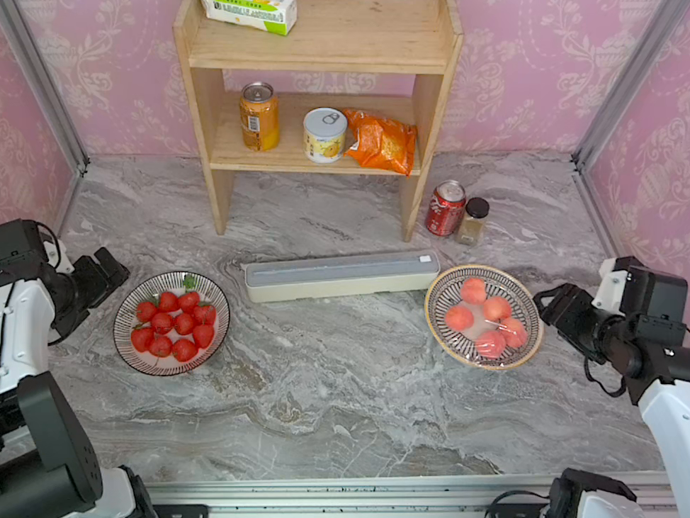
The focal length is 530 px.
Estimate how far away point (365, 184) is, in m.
1.187
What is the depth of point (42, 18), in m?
0.990
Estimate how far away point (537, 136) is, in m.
1.229
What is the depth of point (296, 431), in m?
0.846
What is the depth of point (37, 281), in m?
0.596
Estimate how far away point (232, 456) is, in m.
0.825
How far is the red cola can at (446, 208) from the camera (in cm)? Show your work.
Opposite edges: (436, 236), (455, 181)
Real size: about 12.2 cm
Apparent size = sqrt((455 - 436)^2 + (236 - 181)^2) = 58 px
Distance = focal length * real size / apparent size = 530 * 12.2 / 58 = 111.5 cm
